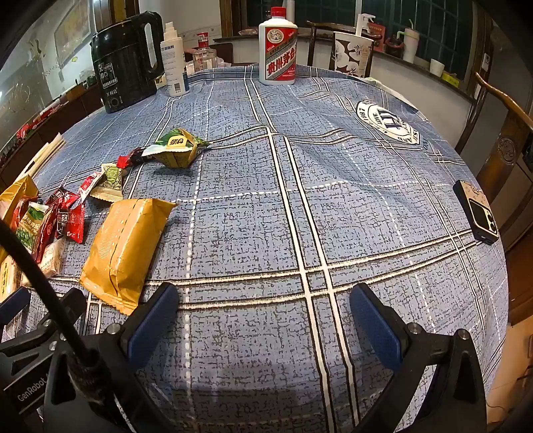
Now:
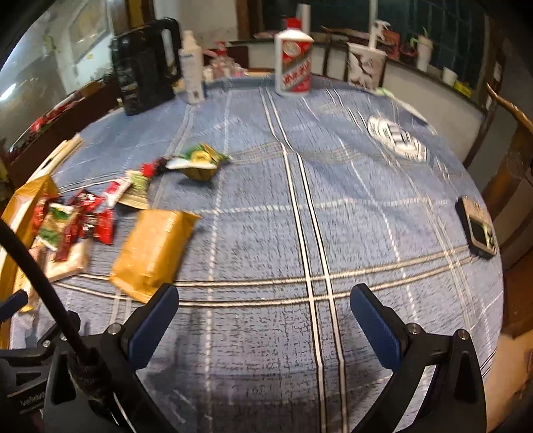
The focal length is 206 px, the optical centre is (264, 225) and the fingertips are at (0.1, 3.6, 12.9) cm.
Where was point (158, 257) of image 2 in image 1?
[125, 252]
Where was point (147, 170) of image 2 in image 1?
[123, 161]
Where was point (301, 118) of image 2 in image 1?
[287, 104]
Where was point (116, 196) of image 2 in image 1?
[89, 190]
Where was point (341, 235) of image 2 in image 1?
[337, 220]
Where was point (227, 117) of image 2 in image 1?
[209, 105]
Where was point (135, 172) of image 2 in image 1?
[110, 164]
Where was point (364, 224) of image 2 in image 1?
[362, 207]
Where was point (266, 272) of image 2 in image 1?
[253, 265]
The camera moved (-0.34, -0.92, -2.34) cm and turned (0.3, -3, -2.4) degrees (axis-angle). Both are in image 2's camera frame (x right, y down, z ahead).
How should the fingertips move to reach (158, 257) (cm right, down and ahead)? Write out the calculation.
In image 1: (125, 252)
Lens distortion: too large to triangulate
Depth by eye ≈ 12.8 cm
Right of the camera ≈ -7.4 cm
Down from the camera ≈ 2.2 cm
Offset = (right, down, depth) - fingertips = (-7.4, 2.2, 12.8) - (0.1, 3.6, 12.9) = (-7.5, -1.4, -0.1) cm
Between the fingers? no
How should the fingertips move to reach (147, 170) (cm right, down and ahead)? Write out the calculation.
In image 1: (123, 161)
Lens distortion: too large to triangulate
Depth by eye ≈ 20.7 cm
Right of the camera ≈ -13.7 cm
Down from the camera ≈ -6.5 cm
Offset = (right, down, depth) - fingertips = (-13.7, -6.5, 20.7) - (0.1, 3.6, 12.9) = (-13.8, -10.1, 7.8) cm
Between the fingers? no
